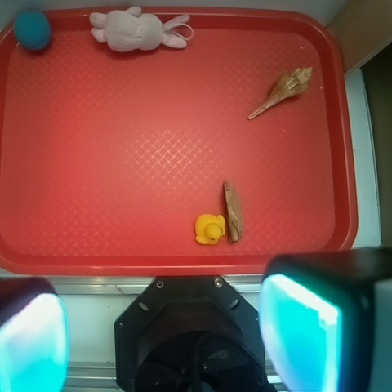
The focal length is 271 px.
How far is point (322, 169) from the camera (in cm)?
30.5
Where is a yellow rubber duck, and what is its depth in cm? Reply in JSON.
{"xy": [209, 228], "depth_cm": 27.7}
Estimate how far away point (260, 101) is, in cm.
30.9
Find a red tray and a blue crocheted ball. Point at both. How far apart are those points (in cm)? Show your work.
Red tray: pixel (121, 163), depth ≈ 30.0 cm
Blue crocheted ball: pixel (33, 29), depth ≈ 27.8 cm
Offset across the image ≈ 17.3 cm
Depth offset = 30.0 − 27.8 = 2.2 cm
Total distance = √(offset across the image² + depth offset²) = √(17.3² + 2.2²) = 17.4 cm
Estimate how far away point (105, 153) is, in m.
0.300
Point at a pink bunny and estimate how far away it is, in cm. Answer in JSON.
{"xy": [131, 31], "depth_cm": 27.6}
